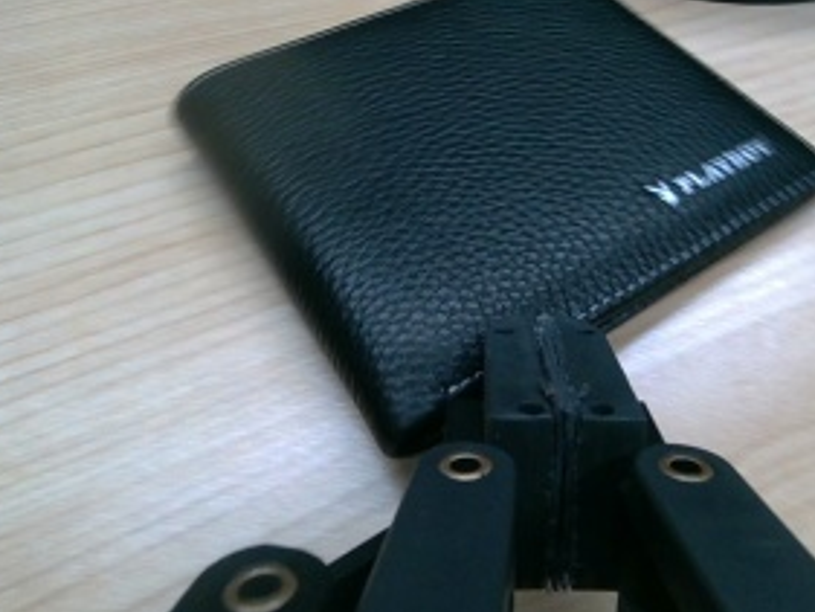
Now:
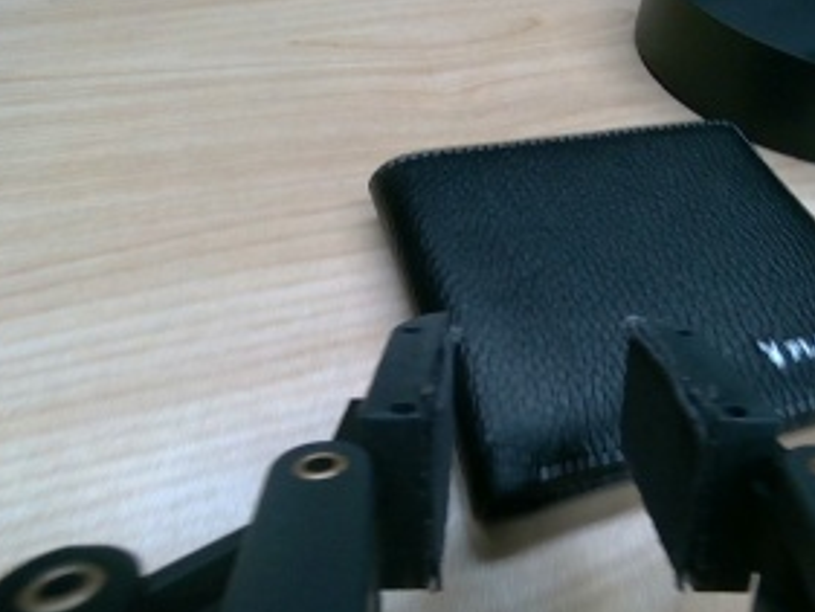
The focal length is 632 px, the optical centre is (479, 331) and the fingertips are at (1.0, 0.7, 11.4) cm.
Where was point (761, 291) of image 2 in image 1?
[638, 132]
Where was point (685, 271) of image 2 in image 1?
[554, 129]
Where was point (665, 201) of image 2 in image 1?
[514, 58]
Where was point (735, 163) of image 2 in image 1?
[581, 1]
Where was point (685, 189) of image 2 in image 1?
[533, 40]
